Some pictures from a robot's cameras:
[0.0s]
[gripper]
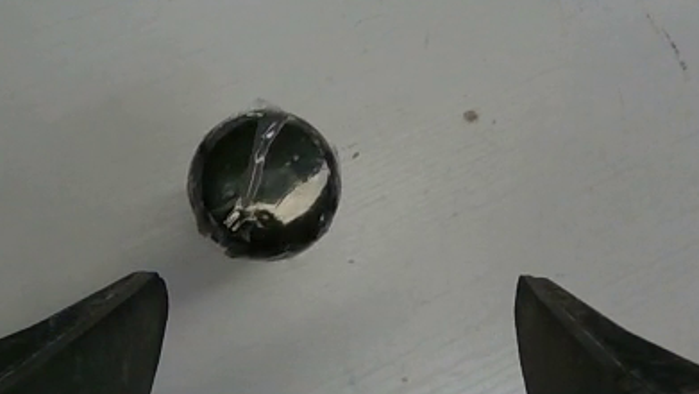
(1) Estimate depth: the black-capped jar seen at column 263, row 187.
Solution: Around 7.4 in
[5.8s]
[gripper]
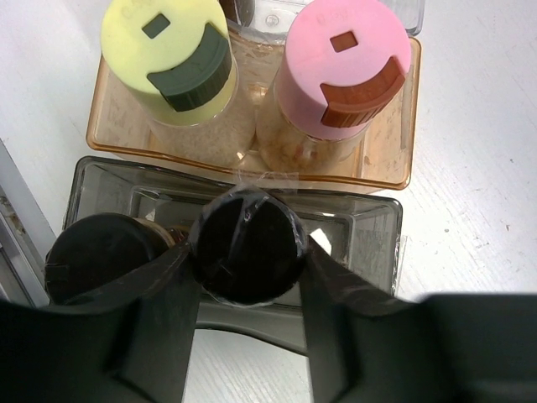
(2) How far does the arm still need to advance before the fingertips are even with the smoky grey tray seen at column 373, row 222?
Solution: Around 1.1 in
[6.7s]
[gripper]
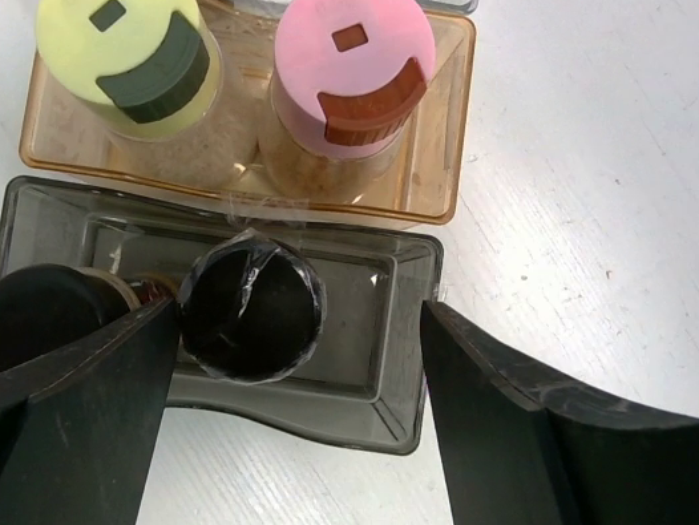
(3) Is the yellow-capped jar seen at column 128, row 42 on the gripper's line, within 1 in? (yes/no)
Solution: No
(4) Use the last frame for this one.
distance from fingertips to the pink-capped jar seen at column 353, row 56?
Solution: Around 2.9 in
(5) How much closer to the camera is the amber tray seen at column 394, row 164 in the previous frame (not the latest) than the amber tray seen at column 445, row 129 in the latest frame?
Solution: 1.3 in
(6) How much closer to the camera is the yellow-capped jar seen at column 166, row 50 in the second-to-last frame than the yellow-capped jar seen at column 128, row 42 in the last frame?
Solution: 1.1 in
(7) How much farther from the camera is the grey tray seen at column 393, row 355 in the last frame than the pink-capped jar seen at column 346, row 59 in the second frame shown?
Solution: 4.6 in
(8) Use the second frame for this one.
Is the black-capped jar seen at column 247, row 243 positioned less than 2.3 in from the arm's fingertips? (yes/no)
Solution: Yes
